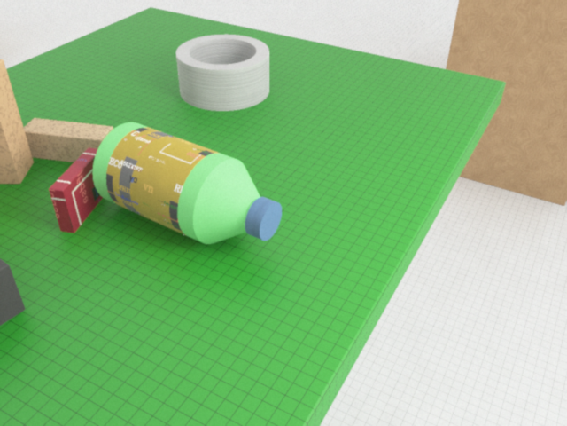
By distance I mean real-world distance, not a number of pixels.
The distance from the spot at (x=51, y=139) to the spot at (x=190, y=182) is 197 mm.
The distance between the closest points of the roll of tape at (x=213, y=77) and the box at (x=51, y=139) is 118 mm.
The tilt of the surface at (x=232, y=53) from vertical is 0 degrees.
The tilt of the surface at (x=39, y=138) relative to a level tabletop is 90 degrees.
